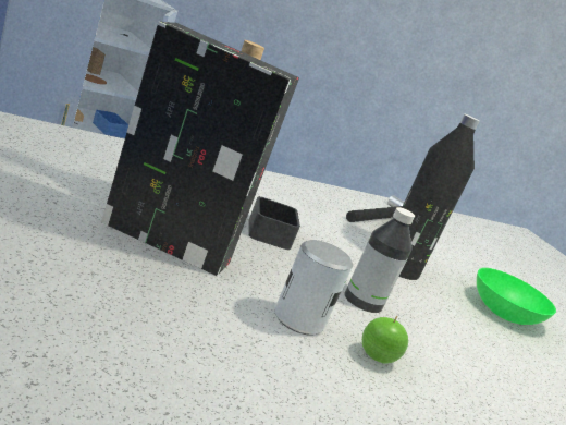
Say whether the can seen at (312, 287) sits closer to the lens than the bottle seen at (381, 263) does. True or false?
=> true
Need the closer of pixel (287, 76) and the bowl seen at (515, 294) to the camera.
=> pixel (287, 76)
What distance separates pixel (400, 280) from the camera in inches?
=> 44.1
